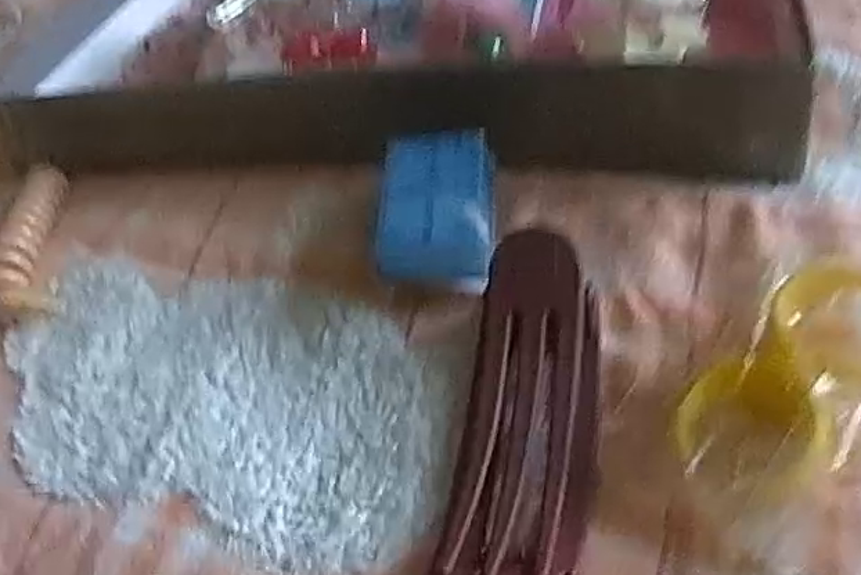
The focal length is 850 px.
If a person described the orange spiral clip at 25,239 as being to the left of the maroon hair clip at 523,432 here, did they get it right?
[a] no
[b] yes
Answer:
[b]
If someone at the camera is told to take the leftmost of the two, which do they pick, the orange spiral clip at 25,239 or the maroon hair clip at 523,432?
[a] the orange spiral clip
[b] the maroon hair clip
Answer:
[a]
